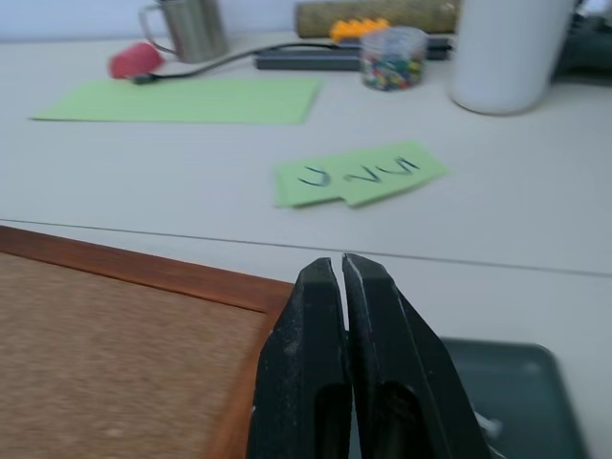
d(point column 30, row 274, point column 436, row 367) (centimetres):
22.6
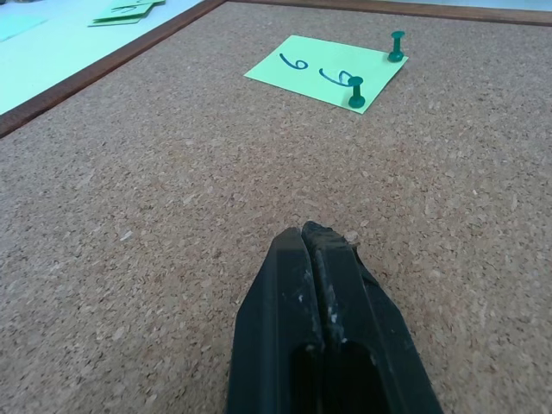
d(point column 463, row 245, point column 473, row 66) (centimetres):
11.9
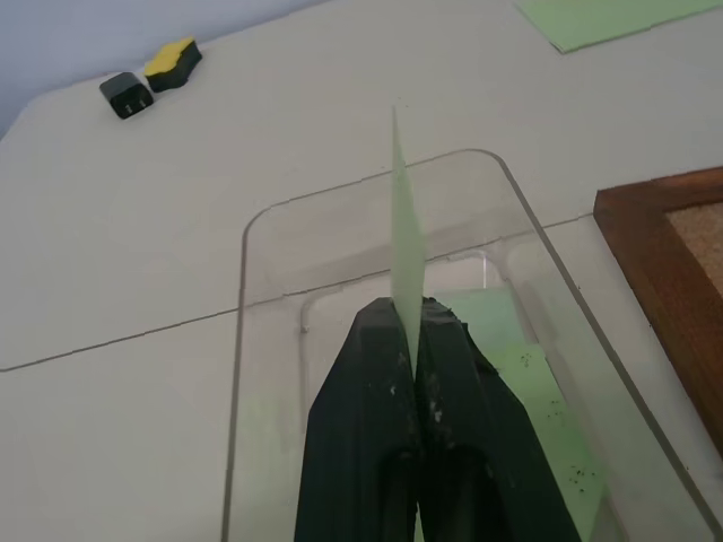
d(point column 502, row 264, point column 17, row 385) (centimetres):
26.7
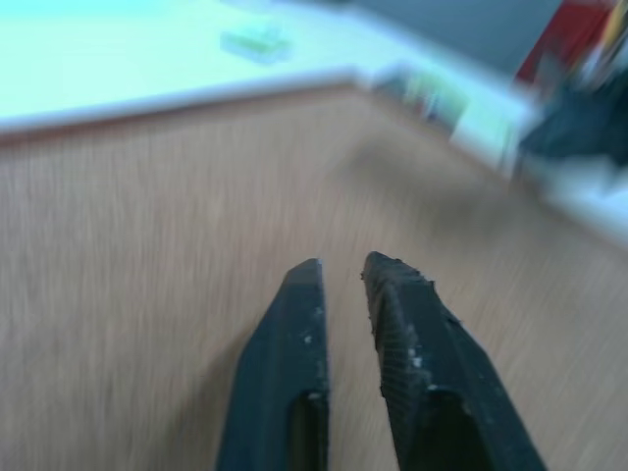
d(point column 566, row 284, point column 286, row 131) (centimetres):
19.1
